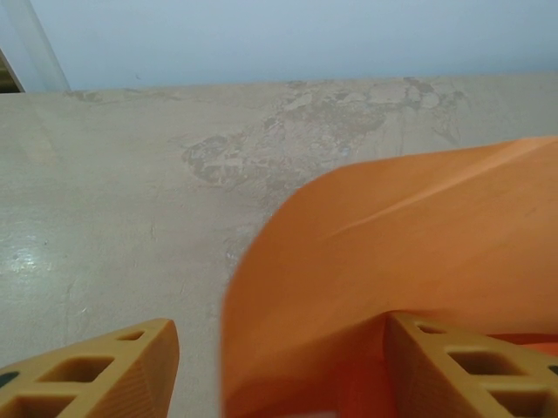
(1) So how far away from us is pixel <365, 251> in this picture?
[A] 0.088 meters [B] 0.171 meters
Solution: A
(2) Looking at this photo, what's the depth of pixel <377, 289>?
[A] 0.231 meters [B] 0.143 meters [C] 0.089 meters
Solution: C
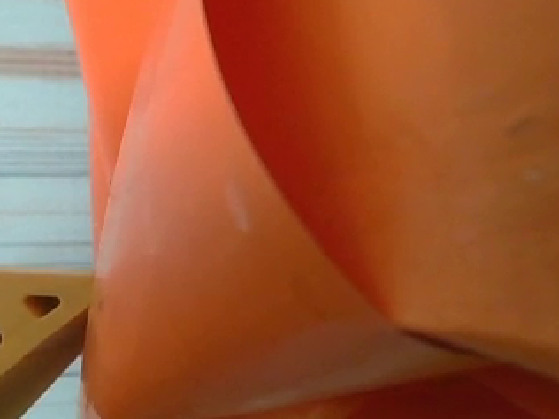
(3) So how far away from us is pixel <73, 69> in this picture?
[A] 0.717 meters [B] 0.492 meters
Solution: A
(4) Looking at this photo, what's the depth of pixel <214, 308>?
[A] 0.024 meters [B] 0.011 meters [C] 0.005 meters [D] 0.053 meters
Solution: D
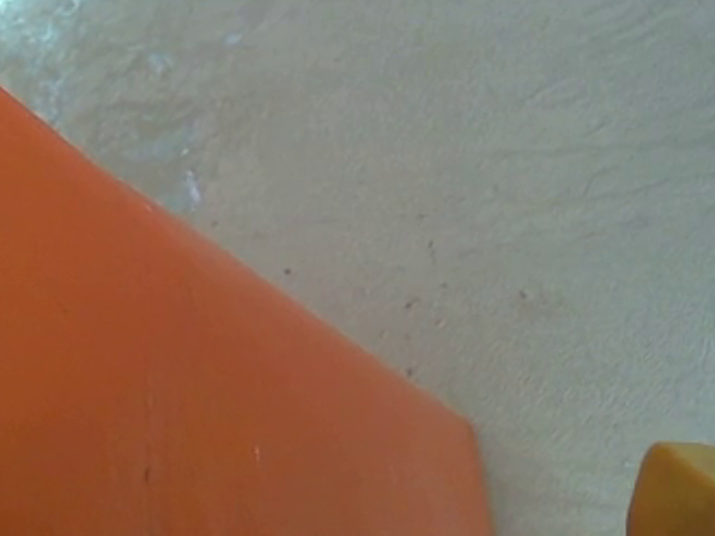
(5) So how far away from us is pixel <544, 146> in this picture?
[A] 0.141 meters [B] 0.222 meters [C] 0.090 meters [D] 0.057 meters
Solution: B
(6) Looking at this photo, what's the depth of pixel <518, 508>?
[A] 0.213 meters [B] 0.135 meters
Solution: A
